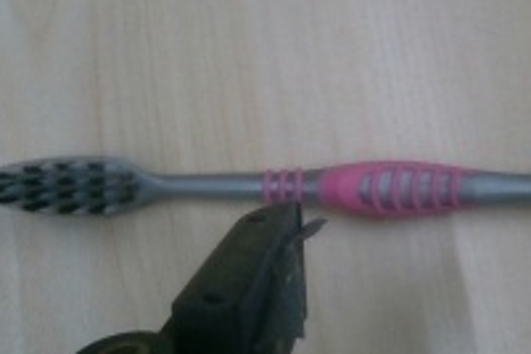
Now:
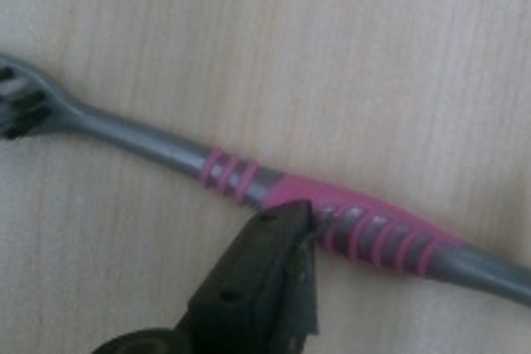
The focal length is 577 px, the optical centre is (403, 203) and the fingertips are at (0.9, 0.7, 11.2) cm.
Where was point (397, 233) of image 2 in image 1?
[427, 180]
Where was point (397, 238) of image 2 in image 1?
[428, 183]
